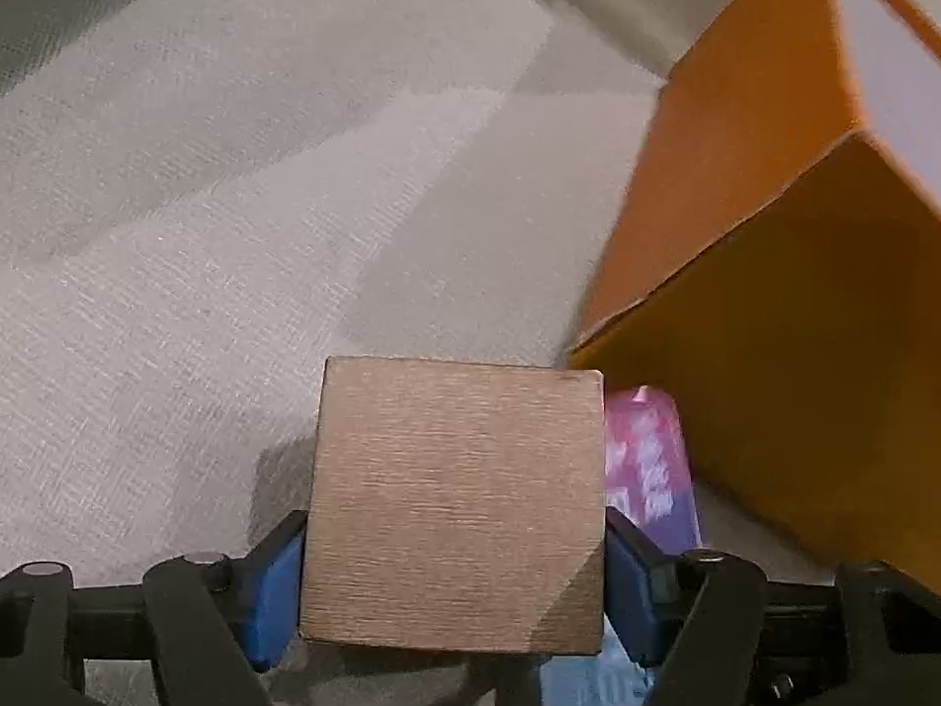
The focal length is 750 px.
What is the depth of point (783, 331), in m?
0.170
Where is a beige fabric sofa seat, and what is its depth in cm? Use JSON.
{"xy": [113, 165], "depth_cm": 18.4}
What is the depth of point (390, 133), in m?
0.225
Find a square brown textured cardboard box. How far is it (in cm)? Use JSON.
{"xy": [459, 506], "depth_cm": 12.8}
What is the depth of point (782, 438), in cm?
19.6
